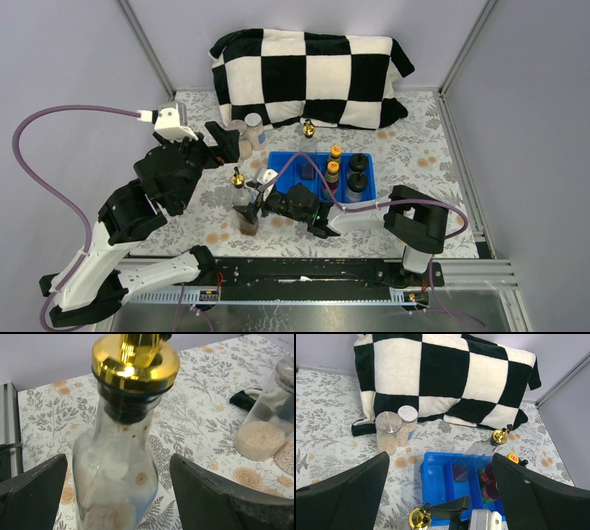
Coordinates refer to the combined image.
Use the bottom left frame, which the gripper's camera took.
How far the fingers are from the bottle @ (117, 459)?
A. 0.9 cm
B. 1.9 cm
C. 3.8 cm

C. 3.8 cm

